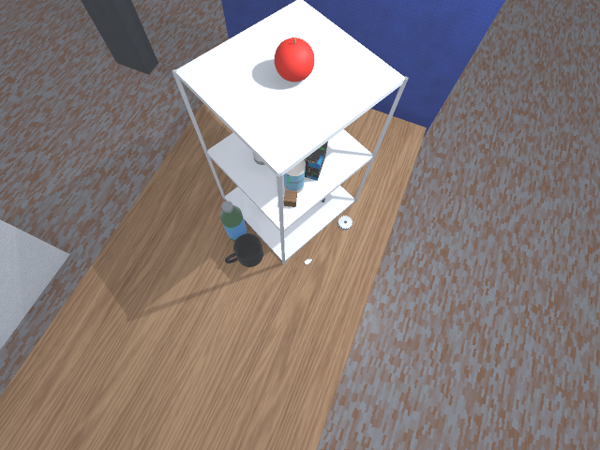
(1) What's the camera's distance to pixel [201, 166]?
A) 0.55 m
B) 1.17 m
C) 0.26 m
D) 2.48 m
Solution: B) 1.17 m
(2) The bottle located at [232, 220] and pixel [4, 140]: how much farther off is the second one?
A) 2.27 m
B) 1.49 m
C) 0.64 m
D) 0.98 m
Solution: D) 0.98 m
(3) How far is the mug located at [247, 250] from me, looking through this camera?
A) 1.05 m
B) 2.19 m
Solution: A) 1.05 m
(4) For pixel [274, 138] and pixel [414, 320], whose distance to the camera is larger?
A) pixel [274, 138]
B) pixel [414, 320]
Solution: B) pixel [414, 320]
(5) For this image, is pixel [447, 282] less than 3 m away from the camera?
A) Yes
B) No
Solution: A) Yes
